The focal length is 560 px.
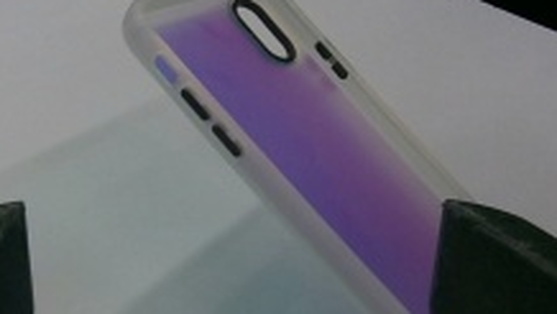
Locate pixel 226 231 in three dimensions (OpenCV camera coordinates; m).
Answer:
(-0.024, 0.033, 0.245)

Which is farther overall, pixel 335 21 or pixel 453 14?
pixel 453 14

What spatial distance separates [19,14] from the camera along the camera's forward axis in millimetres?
349

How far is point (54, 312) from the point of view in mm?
191

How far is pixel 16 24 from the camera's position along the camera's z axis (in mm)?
338

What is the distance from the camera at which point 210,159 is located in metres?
0.28

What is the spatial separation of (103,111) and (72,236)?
92 millimetres

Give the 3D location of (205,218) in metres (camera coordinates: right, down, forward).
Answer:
(-0.034, 0.028, 0.249)

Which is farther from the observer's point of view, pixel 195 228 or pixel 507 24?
pixel 507 24

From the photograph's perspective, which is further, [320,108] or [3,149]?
[3,149]

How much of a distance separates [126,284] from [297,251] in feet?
0.26

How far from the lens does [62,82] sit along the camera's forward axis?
301 millimetres

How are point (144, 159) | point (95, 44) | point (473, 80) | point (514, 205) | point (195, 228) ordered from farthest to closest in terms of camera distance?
point (473, 80) → point (95, 44) → point (514, 205) → point (144, 159) → point (195, 228)

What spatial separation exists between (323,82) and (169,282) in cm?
9.8

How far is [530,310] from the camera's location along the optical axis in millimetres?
83

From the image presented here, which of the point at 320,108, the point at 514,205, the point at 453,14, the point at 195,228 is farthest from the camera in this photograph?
the point at 453,14

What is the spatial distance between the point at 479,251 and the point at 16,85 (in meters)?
0.27

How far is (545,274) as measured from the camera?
0.08 meters

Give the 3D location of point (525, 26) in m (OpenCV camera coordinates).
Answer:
(0.198, -0.106, 0.499)

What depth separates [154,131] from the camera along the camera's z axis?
0.944 feet

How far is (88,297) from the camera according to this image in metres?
0.20

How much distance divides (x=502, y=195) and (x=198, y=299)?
0.18 m

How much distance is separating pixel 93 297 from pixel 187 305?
0.120ft
